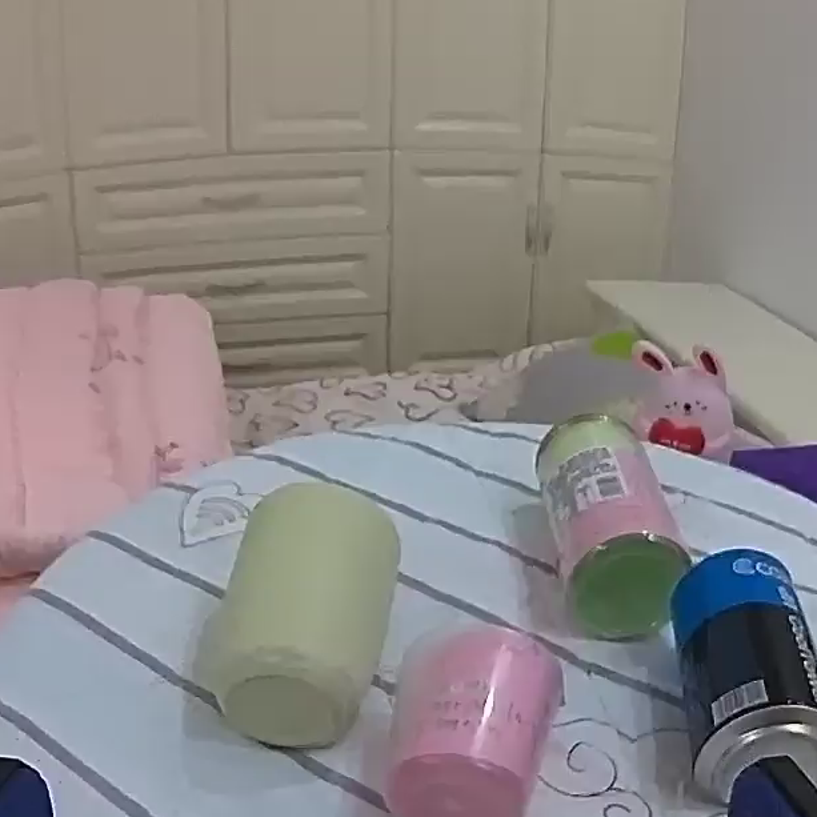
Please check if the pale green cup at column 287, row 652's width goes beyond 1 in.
yes

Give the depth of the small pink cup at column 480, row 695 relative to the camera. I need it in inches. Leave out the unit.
11.8

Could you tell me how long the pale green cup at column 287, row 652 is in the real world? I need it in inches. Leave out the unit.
4.8

